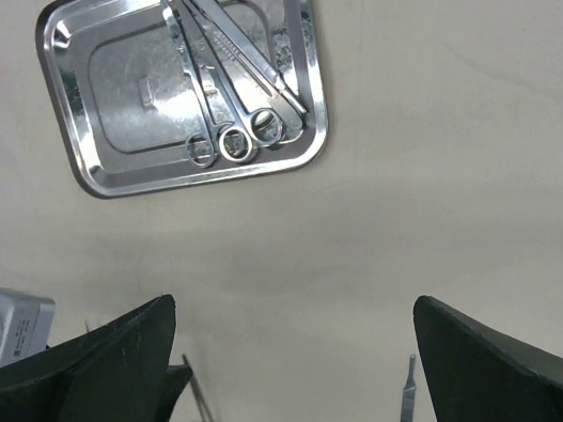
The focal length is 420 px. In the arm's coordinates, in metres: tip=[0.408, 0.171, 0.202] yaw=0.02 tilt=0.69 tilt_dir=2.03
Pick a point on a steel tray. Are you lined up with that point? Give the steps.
Steel tray: at (124, 102)
Where the gripper would land if lowered straight down: (378, 218)
Error right in the picture ≈ -0.220 m
Error up in the picture ≈ 0.090 m
Picture right, in the arm's axes = (cos(yaw), sin(yaw)) = (cos(0.02), sin(0.02)) = (1.000, 0.020)
Picture up, in the arm's axes = (-sin(yaw), cos(yaw)) = (-0.020, 1.000)
Move = error right * picture right + error up * picture up = -0.220 * (1.000, 0.020) + 0.090 * (-0.020, 1.000) = (-0.222, 0.086) m
Goal = tip + move = (0.408, 0.171) + (-0.222, 0.086) = (0.186, 0.257) m
Distance to move = sqrt((-0.222)^2 + 0.086^2) = 0.238 m
Lined up (within 0.02 m)? 0.238 >= 0.02, so no
